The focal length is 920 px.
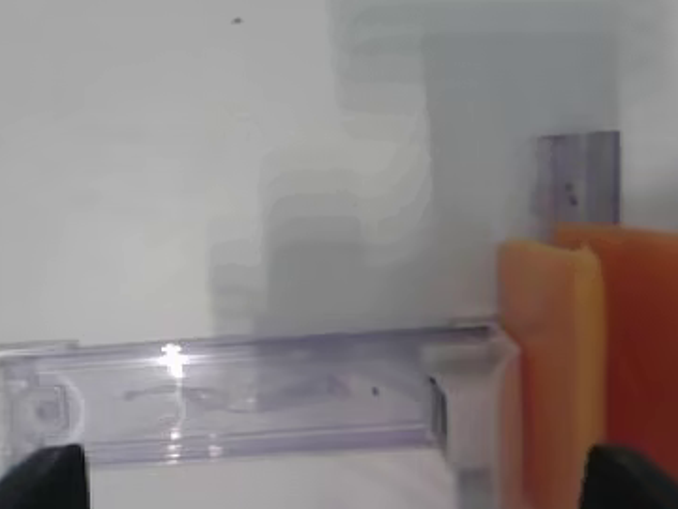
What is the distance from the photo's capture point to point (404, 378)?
257mm

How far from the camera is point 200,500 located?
26.2 centimetres

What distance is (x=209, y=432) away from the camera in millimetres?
259

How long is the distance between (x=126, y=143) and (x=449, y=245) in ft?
0.303

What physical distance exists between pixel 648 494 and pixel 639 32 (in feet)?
0.574

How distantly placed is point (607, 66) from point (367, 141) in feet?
0.219

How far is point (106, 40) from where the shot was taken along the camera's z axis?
0.247 metres

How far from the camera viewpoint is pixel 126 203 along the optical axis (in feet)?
0.825

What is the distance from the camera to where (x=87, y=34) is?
246mm

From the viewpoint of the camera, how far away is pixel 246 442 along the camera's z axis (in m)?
0.259

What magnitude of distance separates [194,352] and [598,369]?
5.02 inches

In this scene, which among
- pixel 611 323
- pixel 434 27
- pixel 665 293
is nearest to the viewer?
pixel 665 293

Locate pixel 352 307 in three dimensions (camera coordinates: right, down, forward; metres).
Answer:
(0.004, 0.015, 0.255)

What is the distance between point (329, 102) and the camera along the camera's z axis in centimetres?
24.8

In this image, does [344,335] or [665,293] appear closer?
[665,293]

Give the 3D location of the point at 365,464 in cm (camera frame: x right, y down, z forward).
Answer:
(0.7, 6.0, 26.1)

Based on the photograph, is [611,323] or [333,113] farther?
[333,113]

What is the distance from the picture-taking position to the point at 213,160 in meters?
0.250

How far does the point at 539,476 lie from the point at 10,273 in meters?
0.152

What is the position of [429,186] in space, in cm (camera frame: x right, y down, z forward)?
(2.5, -1.8, 25.1)

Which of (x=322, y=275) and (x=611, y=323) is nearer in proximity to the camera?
(x=611, y=323)

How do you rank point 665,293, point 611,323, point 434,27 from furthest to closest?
1. point 434,27
2. point 611,323
3. point 665,293

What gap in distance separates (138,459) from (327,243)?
0.082 meters
